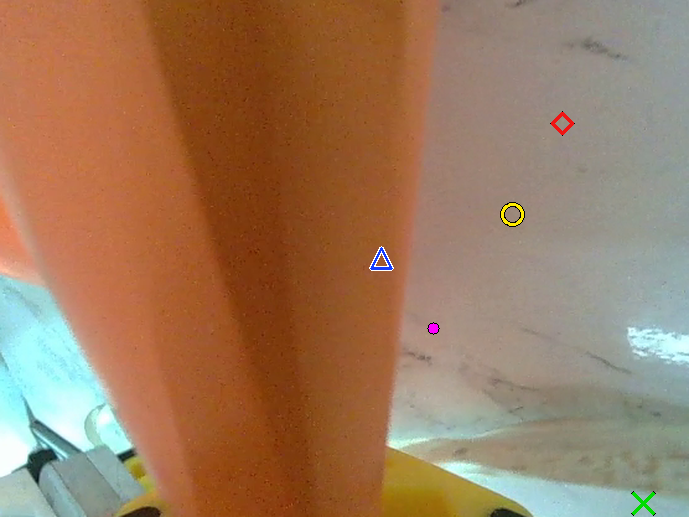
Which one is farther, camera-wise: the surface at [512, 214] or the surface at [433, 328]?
The surface at [433, 328]
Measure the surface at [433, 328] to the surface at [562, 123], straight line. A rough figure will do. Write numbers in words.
Seven centimetres
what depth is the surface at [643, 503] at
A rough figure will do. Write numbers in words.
Thirteen centimetres
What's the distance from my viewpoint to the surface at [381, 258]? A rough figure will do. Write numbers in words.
Fourteen centimetres
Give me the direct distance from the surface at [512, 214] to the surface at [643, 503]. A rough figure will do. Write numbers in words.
Eight centimetres
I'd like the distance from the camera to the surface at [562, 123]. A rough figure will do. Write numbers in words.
Ten centimetres
